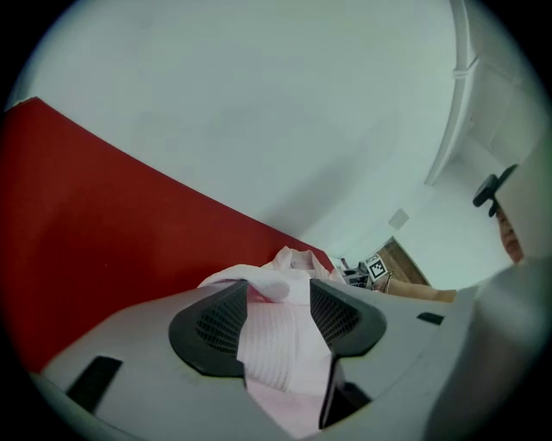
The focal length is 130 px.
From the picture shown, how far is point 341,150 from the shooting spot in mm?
292

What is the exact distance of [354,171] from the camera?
1.230 feet

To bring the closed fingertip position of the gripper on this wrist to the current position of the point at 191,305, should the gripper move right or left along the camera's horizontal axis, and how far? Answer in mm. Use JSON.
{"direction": "left", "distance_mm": 48}

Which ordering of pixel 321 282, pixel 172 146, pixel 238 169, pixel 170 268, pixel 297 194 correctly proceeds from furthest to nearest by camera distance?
1. pixel 297 194
2. pixel 238 169
3. pixel 172 146
4. pixel 170 268
5. pixel 321 282

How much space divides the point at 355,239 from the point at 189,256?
1255mm

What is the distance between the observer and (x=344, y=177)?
0.378 metres

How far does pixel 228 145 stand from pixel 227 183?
0.075 metres

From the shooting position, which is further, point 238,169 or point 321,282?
point 238,169

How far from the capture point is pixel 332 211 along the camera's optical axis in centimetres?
50.0

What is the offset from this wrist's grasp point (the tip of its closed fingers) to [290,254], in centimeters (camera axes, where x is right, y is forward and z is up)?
(1.9, 17.9, -2.8)

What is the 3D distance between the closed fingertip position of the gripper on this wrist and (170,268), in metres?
0.122

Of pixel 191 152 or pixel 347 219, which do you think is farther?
pixel 347 219

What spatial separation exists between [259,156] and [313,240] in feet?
1.663

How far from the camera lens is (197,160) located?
187 millimetres

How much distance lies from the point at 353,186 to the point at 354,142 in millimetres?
183

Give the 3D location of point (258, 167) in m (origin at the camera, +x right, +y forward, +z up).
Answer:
(-0.040, 0.248, 0.103)

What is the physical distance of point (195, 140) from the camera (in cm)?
16.4

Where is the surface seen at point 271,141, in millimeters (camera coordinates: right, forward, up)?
(-13, 218, 142)

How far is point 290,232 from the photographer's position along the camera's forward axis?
1.563ft

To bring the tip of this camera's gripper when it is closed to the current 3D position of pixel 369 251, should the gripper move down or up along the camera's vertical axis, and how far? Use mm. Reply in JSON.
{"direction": "down", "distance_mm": 321}

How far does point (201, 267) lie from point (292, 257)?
26.1 centimetres

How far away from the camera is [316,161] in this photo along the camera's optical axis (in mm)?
291

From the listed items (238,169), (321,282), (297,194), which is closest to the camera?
(321,282)

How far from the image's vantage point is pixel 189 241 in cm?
15.1

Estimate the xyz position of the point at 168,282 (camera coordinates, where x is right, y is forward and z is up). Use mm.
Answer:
(-110, 99, -63)

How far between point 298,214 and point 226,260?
0.951 ft
